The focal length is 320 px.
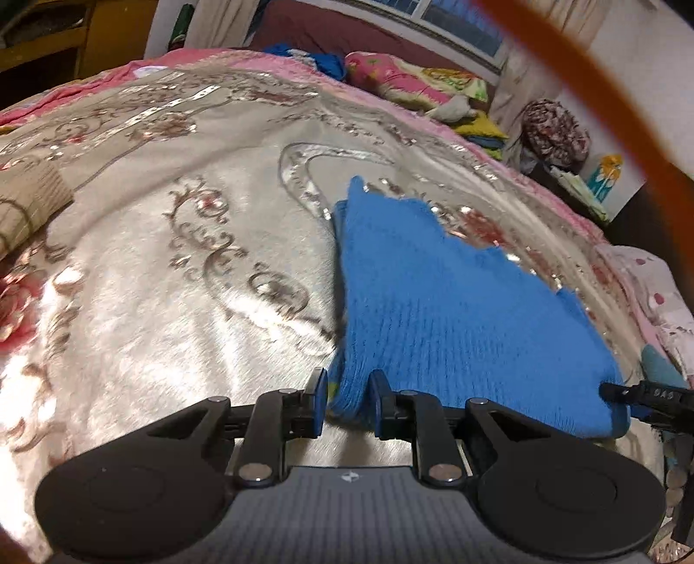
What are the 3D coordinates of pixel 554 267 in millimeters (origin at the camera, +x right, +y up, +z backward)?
(376, 61, -507)

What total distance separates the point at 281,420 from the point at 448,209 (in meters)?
0.423

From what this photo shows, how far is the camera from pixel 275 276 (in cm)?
20.2

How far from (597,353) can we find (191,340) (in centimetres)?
37.6

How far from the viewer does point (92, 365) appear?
0.121 metres

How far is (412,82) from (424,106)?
15.3 cm

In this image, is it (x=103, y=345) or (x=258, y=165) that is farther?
(x=258, y=165)

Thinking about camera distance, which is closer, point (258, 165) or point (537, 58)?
point (258, 165)

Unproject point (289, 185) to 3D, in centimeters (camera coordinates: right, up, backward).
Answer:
(-5.6, 10.7, -28.4)

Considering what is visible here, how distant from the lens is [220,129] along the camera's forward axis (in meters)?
0.335

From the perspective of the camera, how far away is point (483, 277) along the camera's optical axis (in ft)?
0.927

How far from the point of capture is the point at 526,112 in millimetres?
1552

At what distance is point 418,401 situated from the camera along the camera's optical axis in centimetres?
9.7

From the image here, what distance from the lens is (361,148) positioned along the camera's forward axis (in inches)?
17.64

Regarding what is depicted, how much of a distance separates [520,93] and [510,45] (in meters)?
0.413

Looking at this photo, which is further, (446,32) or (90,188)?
(446,32)

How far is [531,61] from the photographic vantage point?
1.385 meters

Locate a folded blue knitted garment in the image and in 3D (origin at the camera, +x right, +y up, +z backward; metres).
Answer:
[456, 313], at (0.074, -0.008, -0.217)
